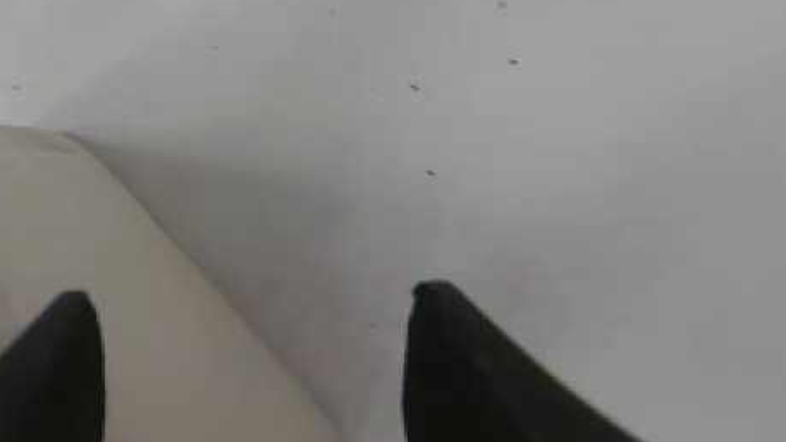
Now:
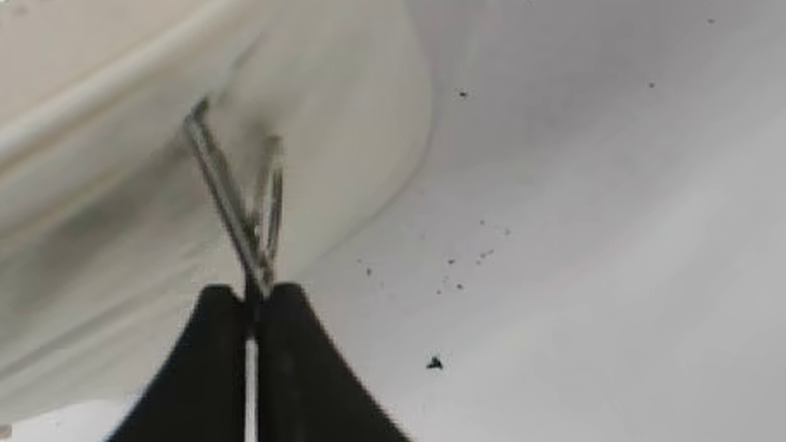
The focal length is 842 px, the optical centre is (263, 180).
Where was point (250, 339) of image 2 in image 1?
on the gripper
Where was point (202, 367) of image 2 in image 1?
on the gripper
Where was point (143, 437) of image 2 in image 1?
on the gripper
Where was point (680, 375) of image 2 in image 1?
out of view
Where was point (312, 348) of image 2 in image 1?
on the gripper
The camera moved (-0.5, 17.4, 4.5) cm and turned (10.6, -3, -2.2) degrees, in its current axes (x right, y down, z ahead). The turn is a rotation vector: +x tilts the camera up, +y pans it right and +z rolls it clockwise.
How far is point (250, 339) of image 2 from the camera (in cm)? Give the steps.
Same point in image 1: it moves with the camera, so can't triangulate
Estimated depth ≈ 10.4 cm
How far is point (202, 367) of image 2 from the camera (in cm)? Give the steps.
Same point in image 1: it moves with the camera, so can't triangulate
Estimated depth ≈ 9.4 cm
